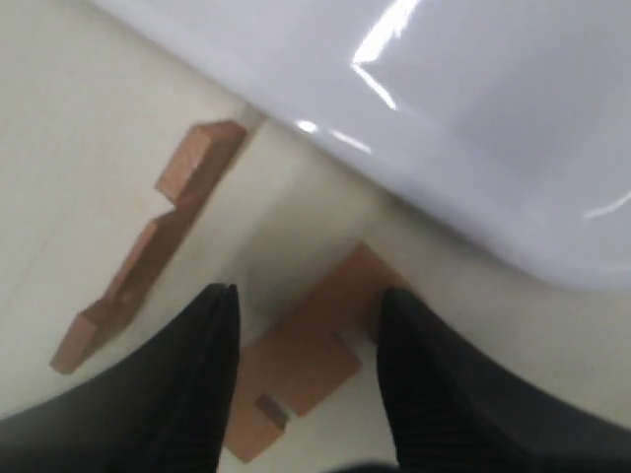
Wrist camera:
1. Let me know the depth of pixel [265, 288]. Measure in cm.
That's 13 cm.
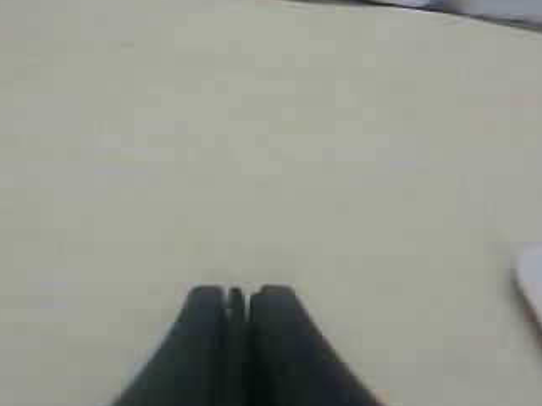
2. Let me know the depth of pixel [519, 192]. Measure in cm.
That's 49 cm.
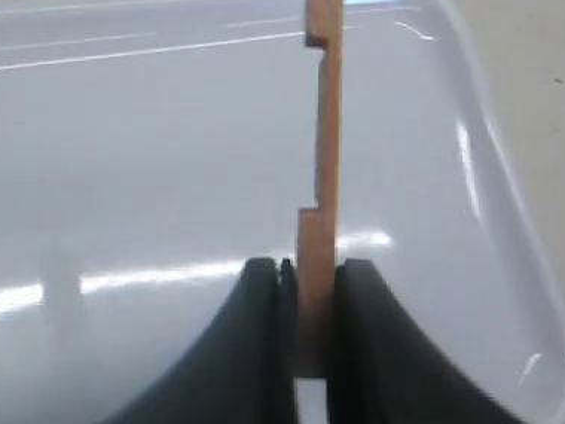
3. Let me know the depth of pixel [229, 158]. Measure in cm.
That's 25 cm.
